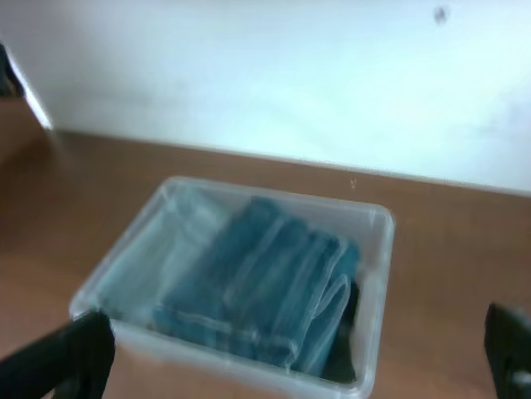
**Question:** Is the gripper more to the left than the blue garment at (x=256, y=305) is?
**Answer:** Nope

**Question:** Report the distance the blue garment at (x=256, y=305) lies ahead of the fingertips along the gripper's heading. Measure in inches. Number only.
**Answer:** 11.7

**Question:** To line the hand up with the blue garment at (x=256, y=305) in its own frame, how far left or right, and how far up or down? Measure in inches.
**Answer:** left 1.5; down 9.9

